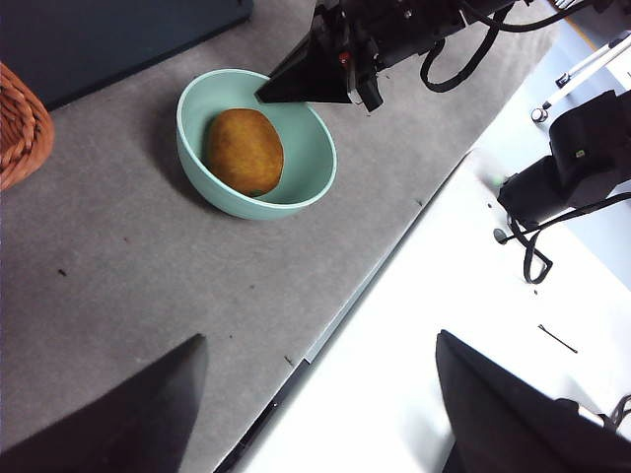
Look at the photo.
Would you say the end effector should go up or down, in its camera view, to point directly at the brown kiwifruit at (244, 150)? up
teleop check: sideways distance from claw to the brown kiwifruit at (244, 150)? left 57mm
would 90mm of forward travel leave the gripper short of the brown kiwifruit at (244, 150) yes
